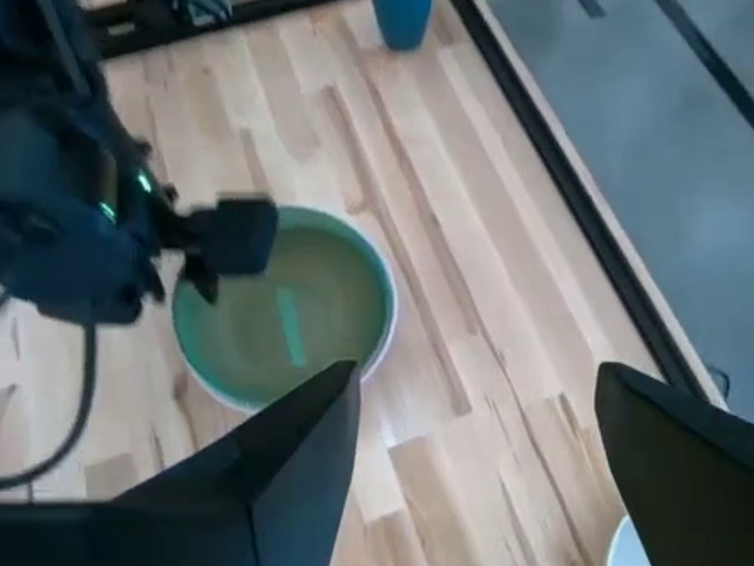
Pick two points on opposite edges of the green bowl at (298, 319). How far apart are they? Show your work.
Actual size ≈ 17.5 cm
Edges: (202, 383), (378, 252)
Apparent size = √((378 − 202)² + (383 − 252)²) = 219 px
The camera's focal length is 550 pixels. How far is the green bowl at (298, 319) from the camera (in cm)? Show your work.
Depth = focal length × actual size ÷ apparent size = 550 × 17.5 ÷ 219 = 43.9 cm
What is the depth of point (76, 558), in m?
0.03
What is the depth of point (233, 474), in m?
0.06
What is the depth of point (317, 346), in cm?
47.9
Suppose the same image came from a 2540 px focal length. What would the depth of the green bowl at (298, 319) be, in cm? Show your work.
Depth = focal length × actual size ÷ apparent size = 2540 × 17.5 ÷ 219 = 203.0 cm
